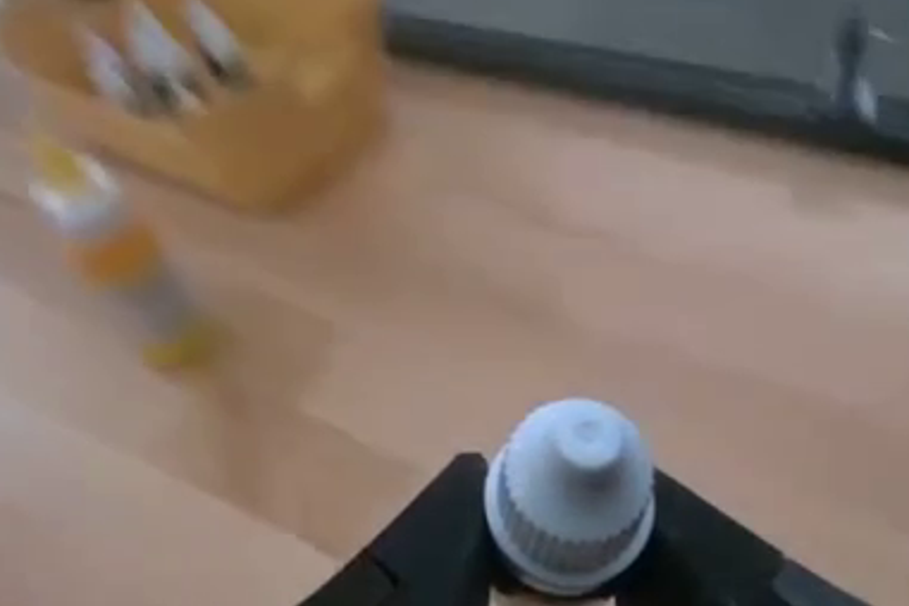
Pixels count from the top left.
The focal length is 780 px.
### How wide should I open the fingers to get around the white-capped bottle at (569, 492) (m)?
The span of the white-capped bottle at (569, 492) from edge to edge is 0.018 metres.

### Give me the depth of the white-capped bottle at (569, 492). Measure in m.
Seen from the camera, the white-capped bottle at (569, 492) lies at a depth of 0.076 metres.

